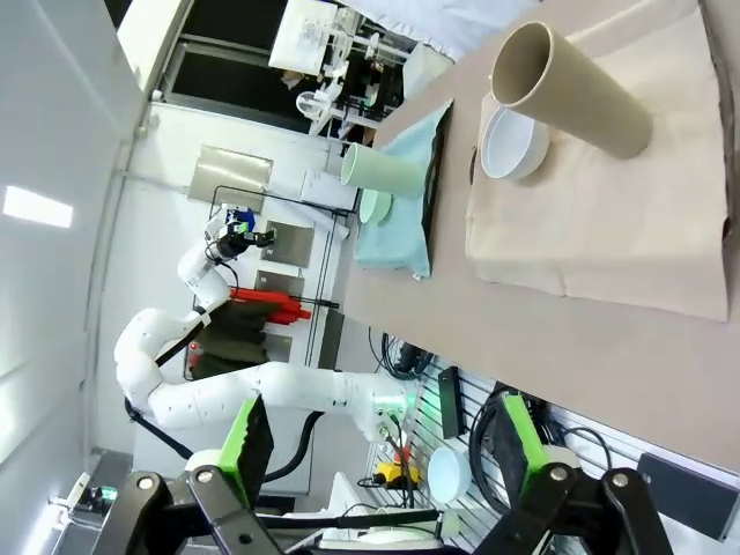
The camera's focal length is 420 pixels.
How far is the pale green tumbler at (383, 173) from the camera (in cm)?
84.0
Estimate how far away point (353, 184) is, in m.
0.81
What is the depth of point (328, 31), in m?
2.84
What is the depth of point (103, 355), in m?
3.60
